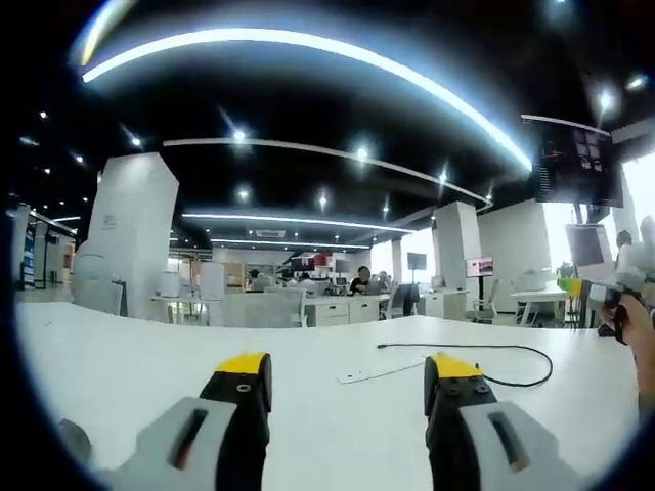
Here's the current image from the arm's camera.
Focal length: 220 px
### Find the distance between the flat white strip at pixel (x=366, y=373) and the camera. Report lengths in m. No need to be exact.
about 0.46 m

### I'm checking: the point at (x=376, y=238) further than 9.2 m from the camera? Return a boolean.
false

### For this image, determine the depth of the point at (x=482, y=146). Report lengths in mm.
about 2473 mm

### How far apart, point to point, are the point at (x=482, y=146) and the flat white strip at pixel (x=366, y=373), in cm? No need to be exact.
about 342 cm

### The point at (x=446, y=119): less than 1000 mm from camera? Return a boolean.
false

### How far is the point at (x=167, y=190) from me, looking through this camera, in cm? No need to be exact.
about 225 cm

